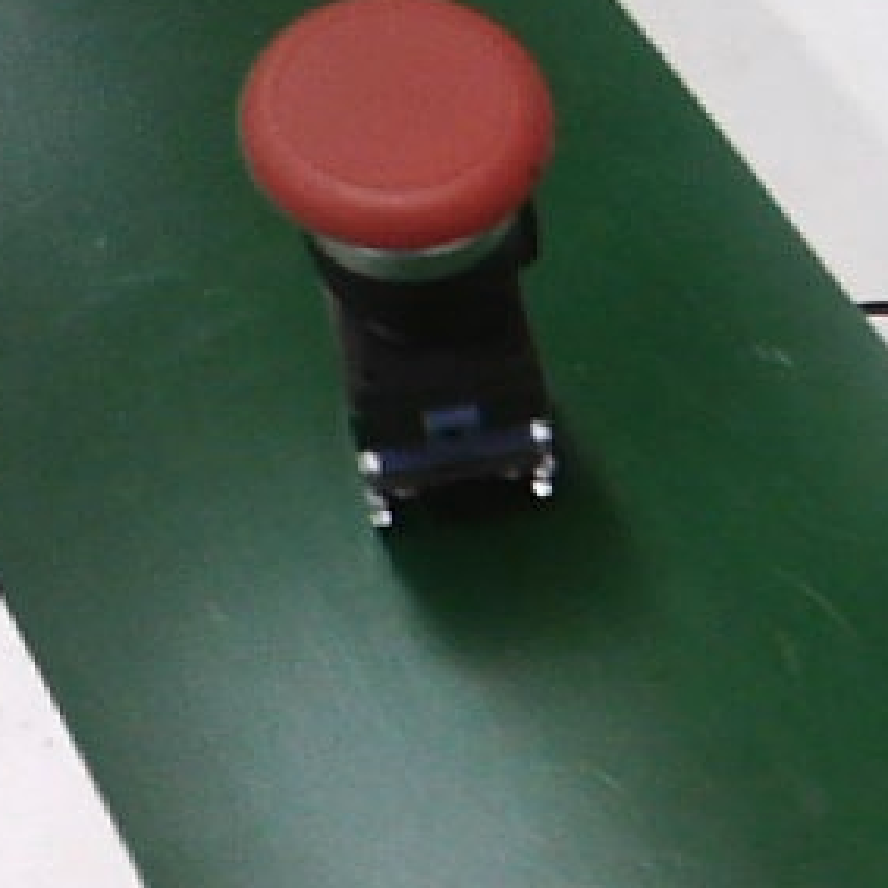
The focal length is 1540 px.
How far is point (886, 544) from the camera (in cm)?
24.7
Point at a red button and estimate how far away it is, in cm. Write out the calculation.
Pixel: (393, 114)
Endpoints: (243, 122), (550, 122)
Span in pixels = 550 - 243 = 307 px
Real span ≈ 3.3 cm
Depth = focal length × real span / span in pixels = 1540 × 3.3 / 307 = 16.6 cm
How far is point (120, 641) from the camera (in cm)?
23.4
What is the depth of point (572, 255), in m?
0.27
